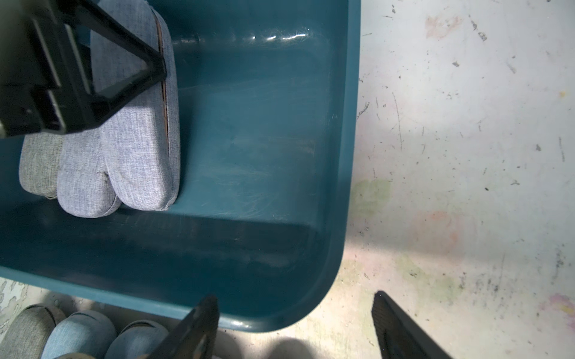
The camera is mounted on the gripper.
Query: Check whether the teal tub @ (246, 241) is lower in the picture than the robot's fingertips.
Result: No.
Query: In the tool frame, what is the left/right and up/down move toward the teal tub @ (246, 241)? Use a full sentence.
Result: Aligning the claw with the teal tub @ (246, 241) in the gripper's frame takes 0.040 meters left and 0.041 meters down.
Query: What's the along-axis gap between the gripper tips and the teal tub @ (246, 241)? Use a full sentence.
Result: Along the gripper's pointing direction, the teal tub @ (246, 241) lies ahead of the fingertips by 0.083 meters.
